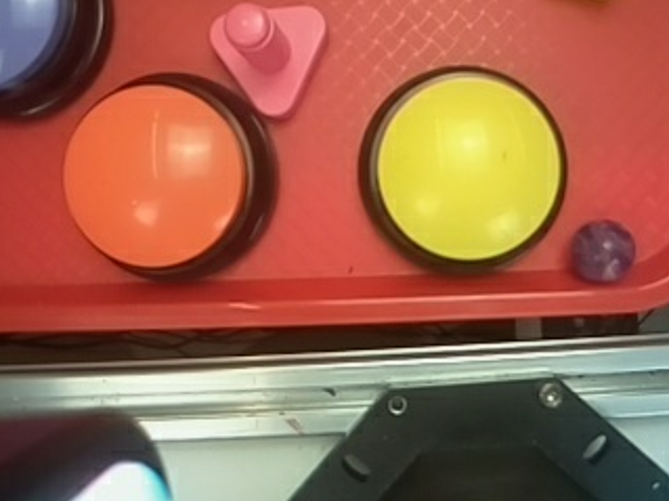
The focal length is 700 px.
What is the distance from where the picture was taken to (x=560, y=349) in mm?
278

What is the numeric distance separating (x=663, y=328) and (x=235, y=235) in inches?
7.16

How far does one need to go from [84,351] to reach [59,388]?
0.064 feet

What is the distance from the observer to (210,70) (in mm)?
296

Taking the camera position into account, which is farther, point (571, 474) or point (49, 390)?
point (49, 390)

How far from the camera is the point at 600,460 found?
0.252 m

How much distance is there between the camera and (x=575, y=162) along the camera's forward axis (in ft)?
0.924

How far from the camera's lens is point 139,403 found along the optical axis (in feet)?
0.945

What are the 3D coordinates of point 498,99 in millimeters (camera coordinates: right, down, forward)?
(61, -57, 256)

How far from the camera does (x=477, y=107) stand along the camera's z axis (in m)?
0.257

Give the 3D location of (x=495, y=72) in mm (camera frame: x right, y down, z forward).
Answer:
(64, -71, 269)

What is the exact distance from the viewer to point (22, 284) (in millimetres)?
306

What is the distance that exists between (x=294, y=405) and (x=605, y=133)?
0.171 metres

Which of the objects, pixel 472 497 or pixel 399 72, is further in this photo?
pixel 399 72

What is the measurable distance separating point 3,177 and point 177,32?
0.096 m

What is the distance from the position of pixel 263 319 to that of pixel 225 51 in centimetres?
10.9

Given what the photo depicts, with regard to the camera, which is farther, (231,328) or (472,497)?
(231,328)

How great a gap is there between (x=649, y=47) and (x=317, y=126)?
0.483 ft

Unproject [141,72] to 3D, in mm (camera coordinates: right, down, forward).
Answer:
(-82, -75, 299)

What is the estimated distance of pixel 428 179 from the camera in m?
0.261

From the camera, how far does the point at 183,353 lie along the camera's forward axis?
30.0 centimetres

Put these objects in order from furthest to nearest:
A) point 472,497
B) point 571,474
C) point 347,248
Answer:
point 347,248 → point 571,474 → point 472,497

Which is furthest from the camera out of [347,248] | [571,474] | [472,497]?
[347,248]
